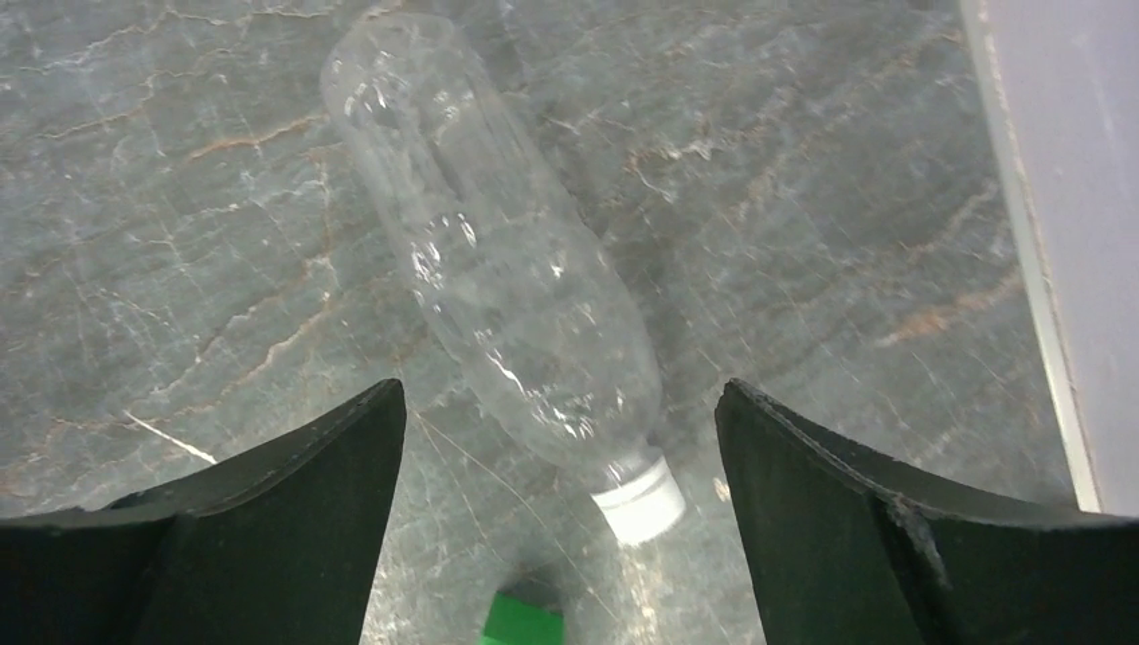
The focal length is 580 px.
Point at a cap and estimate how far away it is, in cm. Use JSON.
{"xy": [642, 504], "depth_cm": 20.9}
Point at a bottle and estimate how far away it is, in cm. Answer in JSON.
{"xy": [520, 292], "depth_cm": 21.0}
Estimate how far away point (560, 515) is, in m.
0.249
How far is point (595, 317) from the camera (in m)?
0.216
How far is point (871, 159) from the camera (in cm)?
25.7
